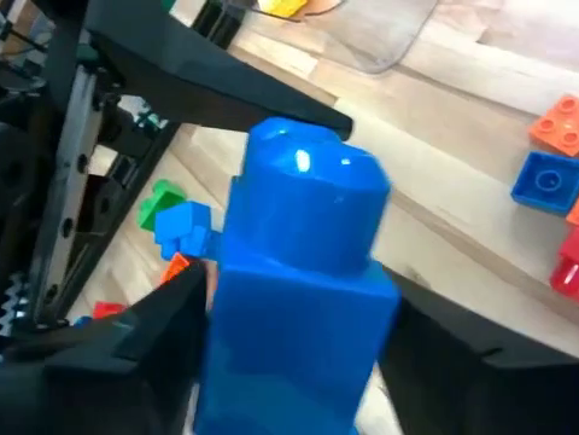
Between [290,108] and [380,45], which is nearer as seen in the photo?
[290,108]

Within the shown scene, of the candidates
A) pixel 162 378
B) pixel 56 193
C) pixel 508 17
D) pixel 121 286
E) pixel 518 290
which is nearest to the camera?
pixel 162 378

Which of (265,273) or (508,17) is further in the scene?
(508,17)

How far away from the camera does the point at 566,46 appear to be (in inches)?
11.55

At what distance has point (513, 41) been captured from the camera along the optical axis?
0.313m

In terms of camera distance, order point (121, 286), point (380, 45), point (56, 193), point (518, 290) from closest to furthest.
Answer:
point (56, 193) → point (518, 290) → point (380, 45) → point (121, 286)

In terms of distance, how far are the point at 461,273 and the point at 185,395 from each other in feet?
0.860

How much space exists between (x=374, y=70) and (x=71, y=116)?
1.054 ft

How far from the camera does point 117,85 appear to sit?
0.123 meters

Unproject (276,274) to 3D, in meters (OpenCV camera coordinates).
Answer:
(-0.002, 0.009, 0.065)

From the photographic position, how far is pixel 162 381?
0.207 feet

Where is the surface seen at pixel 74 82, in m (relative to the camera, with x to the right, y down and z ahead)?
(-0.064, -0.040, 0.110)

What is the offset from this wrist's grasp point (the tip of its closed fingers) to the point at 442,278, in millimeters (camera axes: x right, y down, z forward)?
(112, 28, 193)

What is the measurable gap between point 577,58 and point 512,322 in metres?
0.188

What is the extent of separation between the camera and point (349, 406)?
7.7 centimetres

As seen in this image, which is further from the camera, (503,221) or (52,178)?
(503,221)

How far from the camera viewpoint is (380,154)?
13.93 inches

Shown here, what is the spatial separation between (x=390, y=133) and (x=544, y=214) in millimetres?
133

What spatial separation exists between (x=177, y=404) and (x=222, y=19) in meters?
0.531

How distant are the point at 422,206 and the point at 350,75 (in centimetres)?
15.4

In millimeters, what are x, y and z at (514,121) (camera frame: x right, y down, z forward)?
(164, -71, 301)

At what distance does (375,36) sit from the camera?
384 millimetres

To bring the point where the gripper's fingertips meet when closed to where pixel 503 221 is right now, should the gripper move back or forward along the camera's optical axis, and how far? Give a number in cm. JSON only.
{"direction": "forward", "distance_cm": 18.0}

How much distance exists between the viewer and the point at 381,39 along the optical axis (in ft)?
1.242

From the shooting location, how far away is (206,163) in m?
0.478

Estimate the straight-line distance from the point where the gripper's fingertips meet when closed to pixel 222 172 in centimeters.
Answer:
36.5

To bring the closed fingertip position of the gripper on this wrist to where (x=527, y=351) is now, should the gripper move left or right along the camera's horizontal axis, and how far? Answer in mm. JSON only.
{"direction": "right", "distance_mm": 36}
